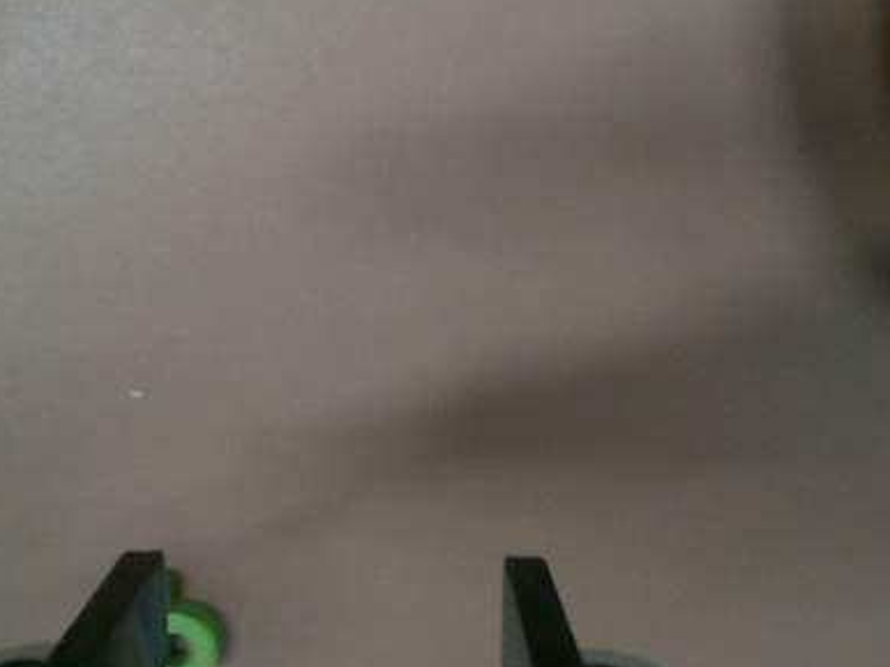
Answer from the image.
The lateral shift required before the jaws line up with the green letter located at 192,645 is 0.05 m left.
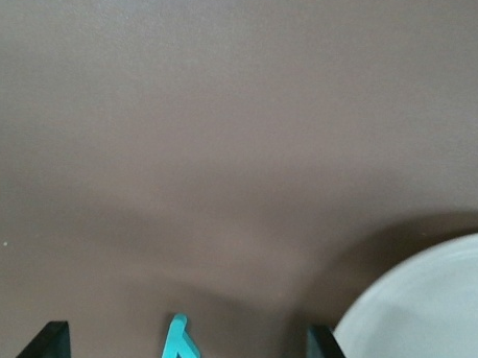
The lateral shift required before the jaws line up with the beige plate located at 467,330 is 0.15 m right.
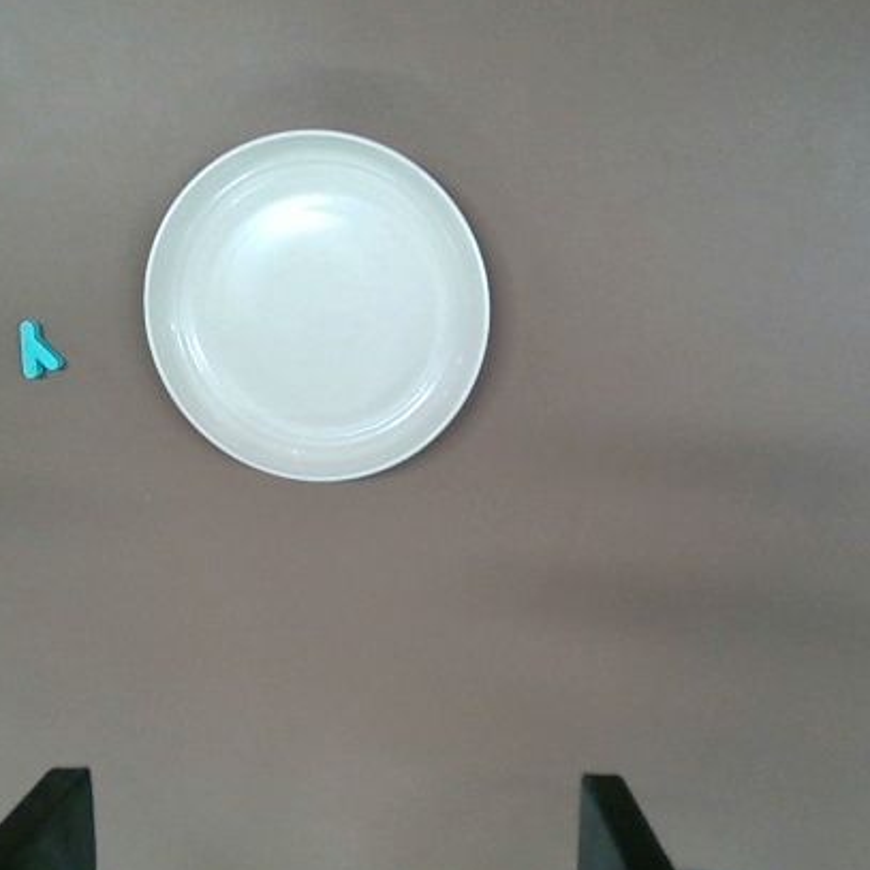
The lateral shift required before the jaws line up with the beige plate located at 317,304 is 0.03 m left.
